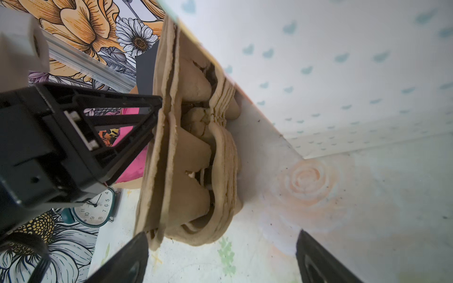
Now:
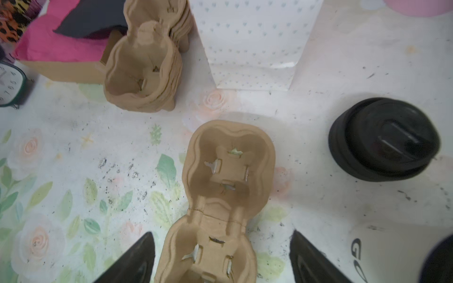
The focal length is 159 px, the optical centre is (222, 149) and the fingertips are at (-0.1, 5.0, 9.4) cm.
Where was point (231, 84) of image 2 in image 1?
[335, 149]
